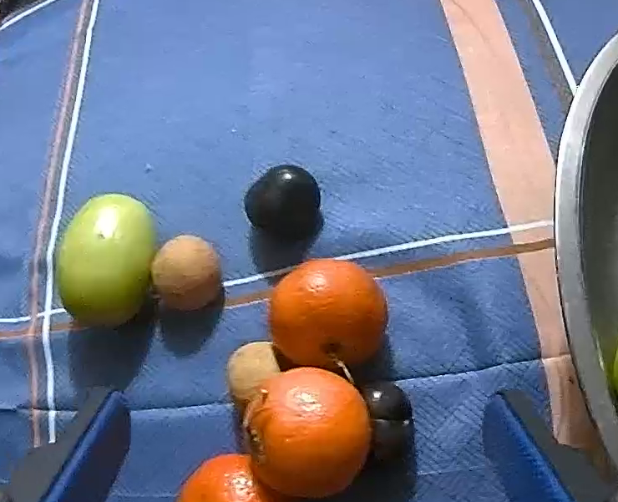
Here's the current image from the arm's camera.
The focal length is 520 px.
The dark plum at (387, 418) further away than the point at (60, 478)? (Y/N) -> Y
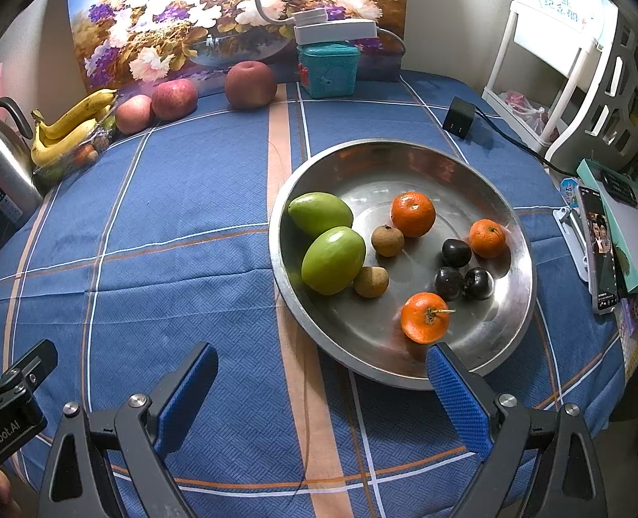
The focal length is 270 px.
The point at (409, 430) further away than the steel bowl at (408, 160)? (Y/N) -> N
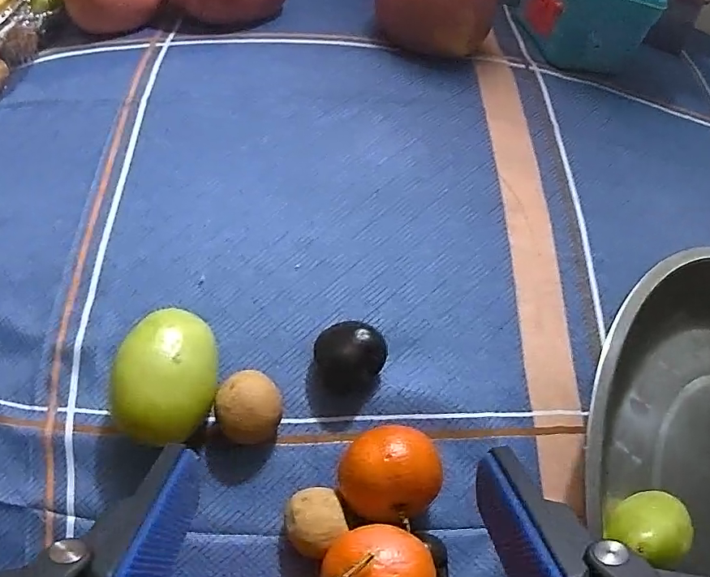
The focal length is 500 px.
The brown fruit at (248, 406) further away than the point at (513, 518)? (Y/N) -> Y
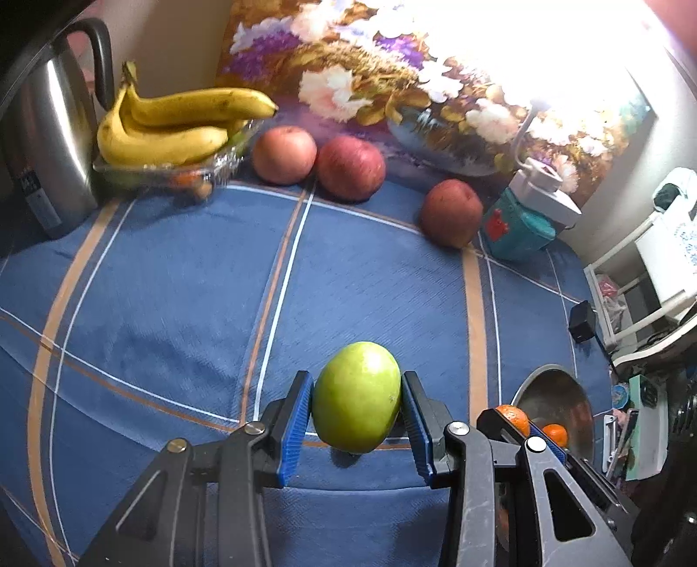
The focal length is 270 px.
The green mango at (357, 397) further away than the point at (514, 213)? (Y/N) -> N
